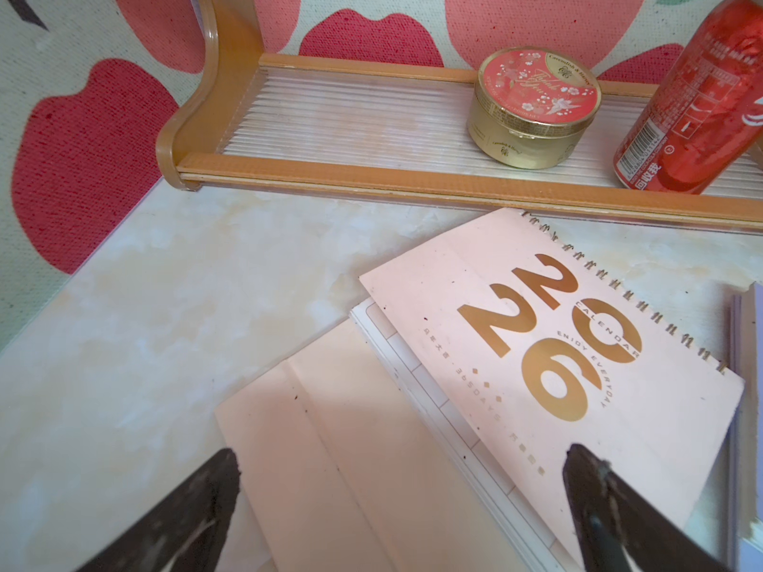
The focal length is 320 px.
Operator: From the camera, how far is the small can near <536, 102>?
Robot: 9.6 in
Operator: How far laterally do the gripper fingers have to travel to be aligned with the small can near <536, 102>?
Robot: 4.2 in to the right
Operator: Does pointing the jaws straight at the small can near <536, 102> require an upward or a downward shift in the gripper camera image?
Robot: up
